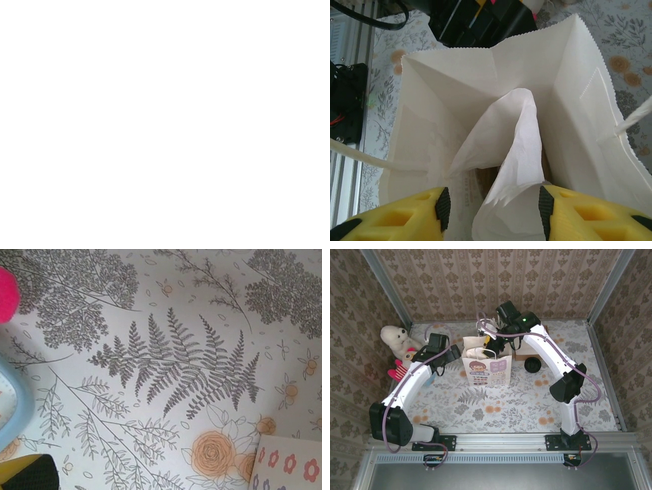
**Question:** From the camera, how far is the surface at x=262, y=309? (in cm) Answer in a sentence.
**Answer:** The distance from the camera to the surface at x=262, y=309 is 29.1 cm.

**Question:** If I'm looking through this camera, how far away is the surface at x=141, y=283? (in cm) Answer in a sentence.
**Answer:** Along the camera's viewing axis, the surface at x=141, y=283 is 28.4 cm out.

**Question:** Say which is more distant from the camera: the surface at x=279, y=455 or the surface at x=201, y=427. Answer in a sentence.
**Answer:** Of the surface at x=279, y=455 and the surface at x=201, y=427, the camera is farther from the surface at x=201, y=427.

